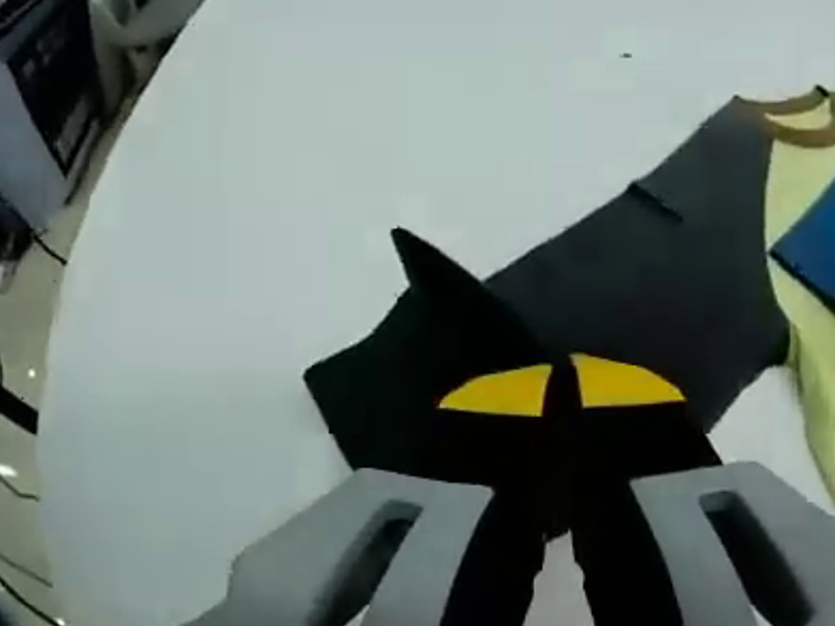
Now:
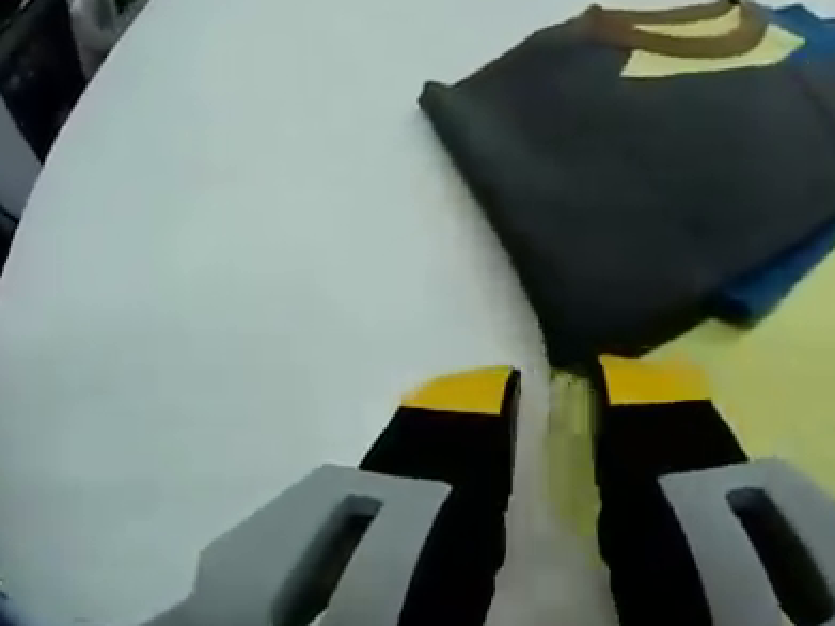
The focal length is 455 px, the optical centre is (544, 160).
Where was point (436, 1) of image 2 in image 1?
[495, 77]
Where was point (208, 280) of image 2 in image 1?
[308, 351]
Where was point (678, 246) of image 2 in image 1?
[713, 341]
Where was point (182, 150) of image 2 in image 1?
[256, 212]
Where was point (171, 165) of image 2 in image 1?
[247, 226]
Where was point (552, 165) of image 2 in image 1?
[615, 267]
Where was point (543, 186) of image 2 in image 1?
[610, 287]
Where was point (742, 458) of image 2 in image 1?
on the gripper
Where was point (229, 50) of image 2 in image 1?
[289, 103]
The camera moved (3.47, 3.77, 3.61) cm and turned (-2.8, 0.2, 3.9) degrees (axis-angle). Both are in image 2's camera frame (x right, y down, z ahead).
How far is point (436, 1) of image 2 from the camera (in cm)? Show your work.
Match in image 1: (495, 77)
Lens distortion: too large to triangulate
Depth ≈ 31.6 cm
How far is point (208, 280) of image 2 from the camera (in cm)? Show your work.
Match in image 1: (308, 351)
Lens distortion: too large to triangulate
Depth ≈ 14.6 cm
